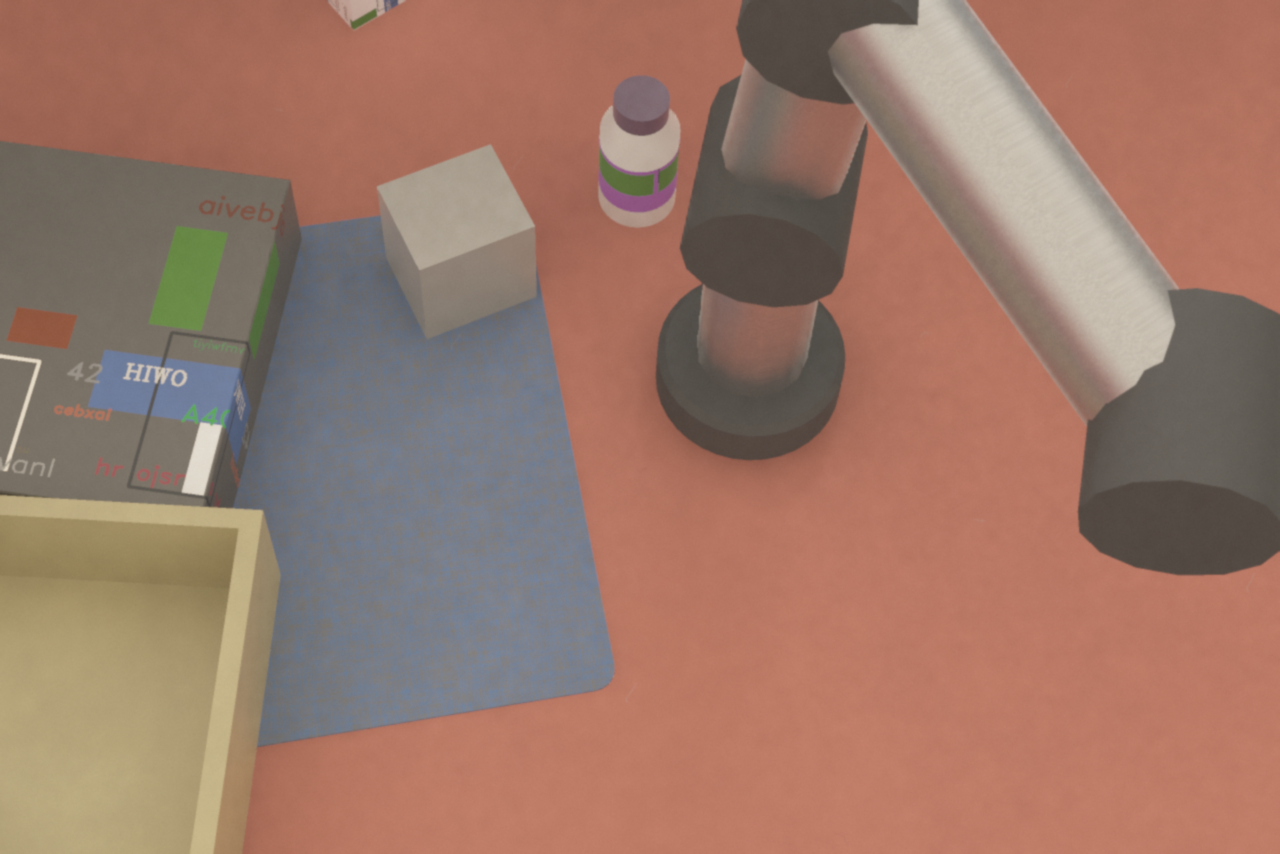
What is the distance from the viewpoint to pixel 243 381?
113.0cm

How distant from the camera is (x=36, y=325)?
1.127 metres

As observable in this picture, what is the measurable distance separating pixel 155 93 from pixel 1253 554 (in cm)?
71.8

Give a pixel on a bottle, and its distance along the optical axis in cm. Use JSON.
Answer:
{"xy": [638, 153], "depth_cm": 118.0}

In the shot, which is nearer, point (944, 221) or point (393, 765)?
point (944, 221)

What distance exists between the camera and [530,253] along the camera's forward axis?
1172mm

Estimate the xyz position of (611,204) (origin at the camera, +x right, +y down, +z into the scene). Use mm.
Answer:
(-16, -123, 1228)

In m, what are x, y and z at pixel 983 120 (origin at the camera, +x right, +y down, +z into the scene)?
(0.130, -0.116, 0.838)

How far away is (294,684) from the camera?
3.615 ft

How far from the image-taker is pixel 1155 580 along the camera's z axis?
1.144 metres

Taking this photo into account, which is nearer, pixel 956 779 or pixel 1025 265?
pixel 1025 265

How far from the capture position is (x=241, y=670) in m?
1.029

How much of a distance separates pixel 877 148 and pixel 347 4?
0.317 m

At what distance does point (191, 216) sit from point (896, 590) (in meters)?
0.416

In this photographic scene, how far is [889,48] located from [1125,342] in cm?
14.5

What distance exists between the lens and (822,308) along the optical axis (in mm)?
1176

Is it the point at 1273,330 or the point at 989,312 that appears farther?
the point at 989,312

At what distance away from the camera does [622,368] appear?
3.919 ft
